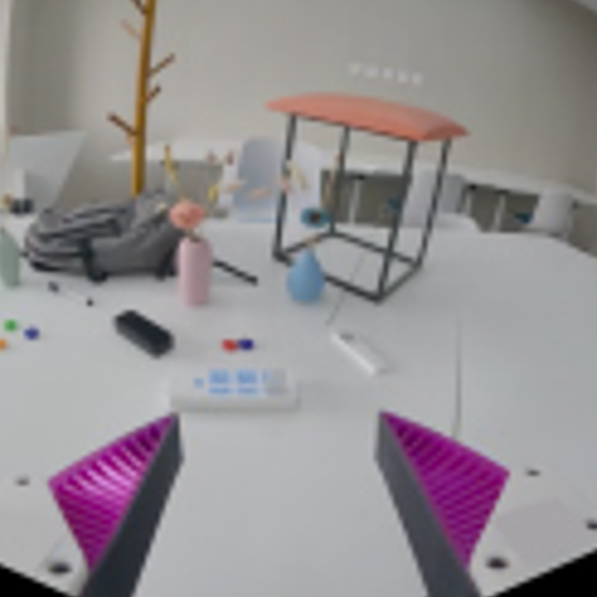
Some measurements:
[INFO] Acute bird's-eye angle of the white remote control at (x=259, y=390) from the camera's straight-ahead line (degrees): 77
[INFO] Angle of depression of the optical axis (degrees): 29
